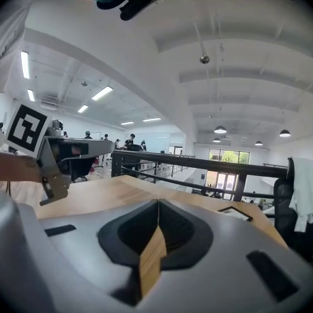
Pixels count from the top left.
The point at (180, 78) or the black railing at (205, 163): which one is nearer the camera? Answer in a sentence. In the comparison between the point at (180, 78) and the black railing at (205, 163), the closer to the camera is the black railing at (205, 163).
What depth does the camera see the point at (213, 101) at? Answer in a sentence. In this image, the depth of the point at (213, 101) is roughly 3.26 m.
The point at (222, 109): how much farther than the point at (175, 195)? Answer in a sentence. Along the viewing axis, the point at (222, 109) lies beyond the point at (175, 195) by 2.89 m.
